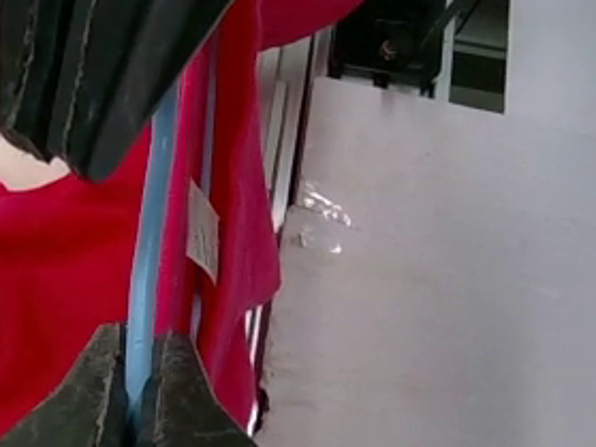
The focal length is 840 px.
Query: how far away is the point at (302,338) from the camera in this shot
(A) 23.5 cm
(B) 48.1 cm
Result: (B) 48.1 cm
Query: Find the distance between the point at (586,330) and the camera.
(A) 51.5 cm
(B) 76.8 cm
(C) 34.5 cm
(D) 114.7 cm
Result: (A) 51.5 cm
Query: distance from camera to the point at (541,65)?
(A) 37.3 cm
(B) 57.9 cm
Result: (B) 57.9 cm
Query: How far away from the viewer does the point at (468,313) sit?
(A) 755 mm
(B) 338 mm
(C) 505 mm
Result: (C) 505 mm
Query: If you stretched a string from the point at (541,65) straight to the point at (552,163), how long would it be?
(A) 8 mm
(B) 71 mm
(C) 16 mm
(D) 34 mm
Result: (B) 71 mm
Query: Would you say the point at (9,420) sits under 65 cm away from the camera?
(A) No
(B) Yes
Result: (B) Yes
